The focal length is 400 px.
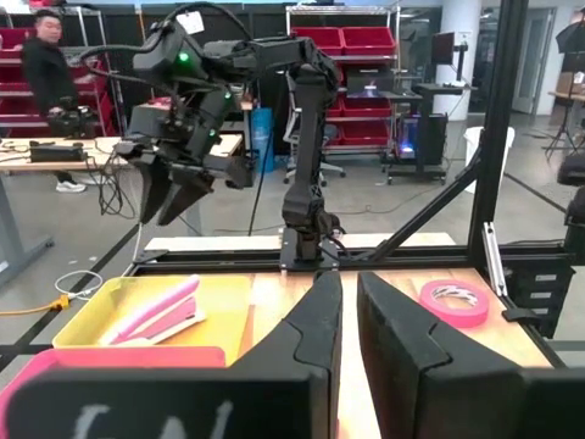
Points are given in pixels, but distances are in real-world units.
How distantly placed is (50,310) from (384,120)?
3227mm

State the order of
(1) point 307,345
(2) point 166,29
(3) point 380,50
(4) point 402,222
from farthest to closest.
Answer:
(3) point 380,50
(4) point 402,222
(2) point 166,29
(1) point 307,345

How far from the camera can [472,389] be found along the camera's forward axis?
0.04 metres

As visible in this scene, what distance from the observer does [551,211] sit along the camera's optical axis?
3.14m

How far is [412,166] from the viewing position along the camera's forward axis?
12.830ft

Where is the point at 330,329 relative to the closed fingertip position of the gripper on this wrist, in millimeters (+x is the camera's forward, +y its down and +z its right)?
(-38, 0, -10)

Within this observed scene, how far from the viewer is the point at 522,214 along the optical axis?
3102 mm

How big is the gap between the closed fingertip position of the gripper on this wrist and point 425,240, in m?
0.90

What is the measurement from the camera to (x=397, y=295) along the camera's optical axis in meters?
0.09

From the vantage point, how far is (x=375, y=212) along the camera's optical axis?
10.674ft

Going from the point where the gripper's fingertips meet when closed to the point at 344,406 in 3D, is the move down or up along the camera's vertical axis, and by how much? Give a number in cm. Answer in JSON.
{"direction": "down", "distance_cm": 22.7}

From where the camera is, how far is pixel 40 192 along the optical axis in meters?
4.12

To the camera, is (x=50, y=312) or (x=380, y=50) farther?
(x=380, y=50)

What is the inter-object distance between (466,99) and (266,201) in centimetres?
221.7

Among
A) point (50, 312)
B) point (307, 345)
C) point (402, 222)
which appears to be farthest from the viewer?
point (402, 222)

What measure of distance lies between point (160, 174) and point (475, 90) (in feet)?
12.24

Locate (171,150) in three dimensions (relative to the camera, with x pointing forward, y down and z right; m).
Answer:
(0.505, -0.086, -0.151)

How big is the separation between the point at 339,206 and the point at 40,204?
2.77m

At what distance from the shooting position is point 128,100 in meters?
4.45

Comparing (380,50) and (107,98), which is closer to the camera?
(380,50)

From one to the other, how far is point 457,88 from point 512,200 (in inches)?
43.77

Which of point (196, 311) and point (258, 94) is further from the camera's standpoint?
point (258, 94)

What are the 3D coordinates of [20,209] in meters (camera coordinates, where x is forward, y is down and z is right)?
(3.692, -0.093, -2.462)

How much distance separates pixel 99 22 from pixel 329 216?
418.0cm

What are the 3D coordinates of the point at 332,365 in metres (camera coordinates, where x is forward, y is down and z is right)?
(0.062, 0.023, 0.006)

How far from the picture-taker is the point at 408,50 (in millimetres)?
3727

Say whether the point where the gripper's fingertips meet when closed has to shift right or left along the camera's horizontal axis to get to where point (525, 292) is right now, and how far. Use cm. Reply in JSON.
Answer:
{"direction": "right", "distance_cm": 49.4}
